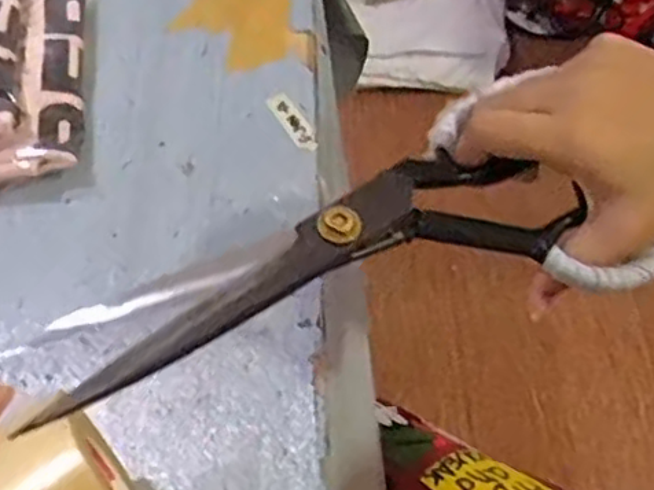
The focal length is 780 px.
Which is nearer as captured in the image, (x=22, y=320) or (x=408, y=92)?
(x=22, y=320)

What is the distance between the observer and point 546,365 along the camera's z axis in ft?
3.76

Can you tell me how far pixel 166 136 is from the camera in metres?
0.60

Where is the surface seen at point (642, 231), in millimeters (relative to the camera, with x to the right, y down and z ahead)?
(135, -6, 331)

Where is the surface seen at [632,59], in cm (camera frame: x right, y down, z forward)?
(12.9, -7.8, 32.8)

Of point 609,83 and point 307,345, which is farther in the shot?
point 307,345

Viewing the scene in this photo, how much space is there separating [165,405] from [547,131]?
0.915 ft

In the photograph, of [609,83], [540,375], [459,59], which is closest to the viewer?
[609,83]

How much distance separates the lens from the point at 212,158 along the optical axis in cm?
58.2

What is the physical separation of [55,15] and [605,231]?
19.76 inches

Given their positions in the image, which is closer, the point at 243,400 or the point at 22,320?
the point at 243,400

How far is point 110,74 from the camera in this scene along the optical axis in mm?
642

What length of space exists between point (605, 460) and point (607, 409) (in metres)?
0.07

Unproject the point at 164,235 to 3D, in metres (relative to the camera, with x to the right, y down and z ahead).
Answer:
(-0.113, -0.007, 0.552)

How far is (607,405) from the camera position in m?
1.14

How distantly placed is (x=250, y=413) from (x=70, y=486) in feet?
0.51

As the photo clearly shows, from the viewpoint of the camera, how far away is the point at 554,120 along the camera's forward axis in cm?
32.6

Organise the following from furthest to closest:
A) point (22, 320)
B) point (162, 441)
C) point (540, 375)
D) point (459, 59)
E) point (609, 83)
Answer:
point (459, 59) > point (540, 375) > point (22, 320) > point (162, 441) > point (609, 83)

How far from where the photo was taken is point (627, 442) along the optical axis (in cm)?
111.8

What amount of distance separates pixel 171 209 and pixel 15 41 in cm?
19.6

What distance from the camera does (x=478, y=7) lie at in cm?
157.4

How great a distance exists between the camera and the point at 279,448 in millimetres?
451

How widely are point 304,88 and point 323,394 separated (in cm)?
26.0
